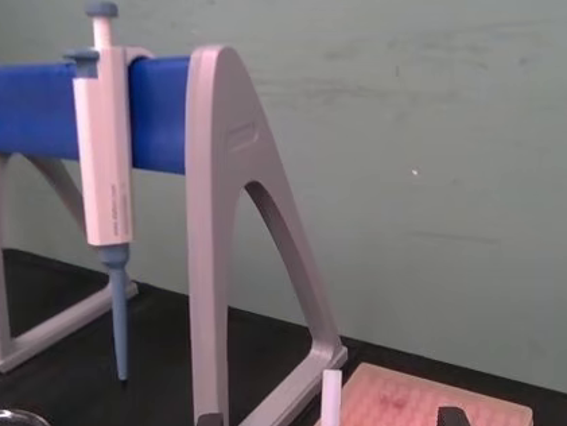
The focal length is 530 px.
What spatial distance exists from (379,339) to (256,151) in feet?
1.911

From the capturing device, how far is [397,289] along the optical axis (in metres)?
0.778

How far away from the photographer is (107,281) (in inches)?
26.33

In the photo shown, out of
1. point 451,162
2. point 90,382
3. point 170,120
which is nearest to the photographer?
point 170,120

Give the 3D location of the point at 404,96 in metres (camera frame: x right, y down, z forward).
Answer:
(0.150, -0.143, 0.657)

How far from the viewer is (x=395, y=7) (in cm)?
62.1

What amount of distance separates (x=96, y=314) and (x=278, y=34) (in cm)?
42.5

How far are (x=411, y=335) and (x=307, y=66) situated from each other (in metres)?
0.423

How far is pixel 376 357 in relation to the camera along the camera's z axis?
0.460 metres

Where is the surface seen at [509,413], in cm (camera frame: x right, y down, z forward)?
(13.7, 12.1, 31.0)

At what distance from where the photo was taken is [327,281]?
84.4 centimetres

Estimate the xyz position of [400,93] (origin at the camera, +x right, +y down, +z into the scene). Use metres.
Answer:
(0.145, -0.147, 0.659)

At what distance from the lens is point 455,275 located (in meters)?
0.716

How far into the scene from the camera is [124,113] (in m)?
0.336

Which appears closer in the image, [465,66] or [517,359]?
[465,66]

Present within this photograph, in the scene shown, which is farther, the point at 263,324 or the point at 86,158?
the point at 263,324

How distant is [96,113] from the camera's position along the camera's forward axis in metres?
0.325

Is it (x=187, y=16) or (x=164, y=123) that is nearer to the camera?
(x=164, y=123)

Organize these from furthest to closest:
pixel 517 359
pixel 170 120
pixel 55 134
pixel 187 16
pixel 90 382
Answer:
pixel 187 16 > pixel 517 359 > pixel 90 382 > pixel 55 134 > pixel 170 120

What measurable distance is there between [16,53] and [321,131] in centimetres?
67.3

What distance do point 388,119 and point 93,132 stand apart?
0.438 metres

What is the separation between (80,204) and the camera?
564 mm

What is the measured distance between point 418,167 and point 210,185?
0.439 metres
